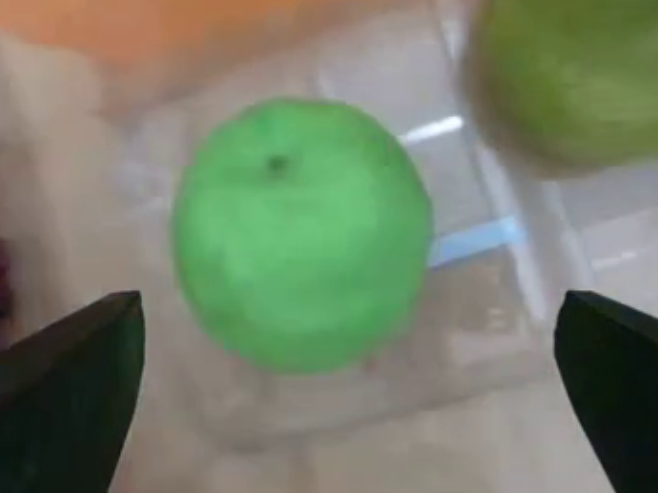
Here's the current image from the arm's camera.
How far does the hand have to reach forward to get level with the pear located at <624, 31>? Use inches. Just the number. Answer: 3.3
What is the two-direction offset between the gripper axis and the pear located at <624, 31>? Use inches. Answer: right by 3.2; up by 1.6
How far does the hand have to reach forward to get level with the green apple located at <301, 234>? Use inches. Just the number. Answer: 2.1
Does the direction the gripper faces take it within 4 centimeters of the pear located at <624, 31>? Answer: nope
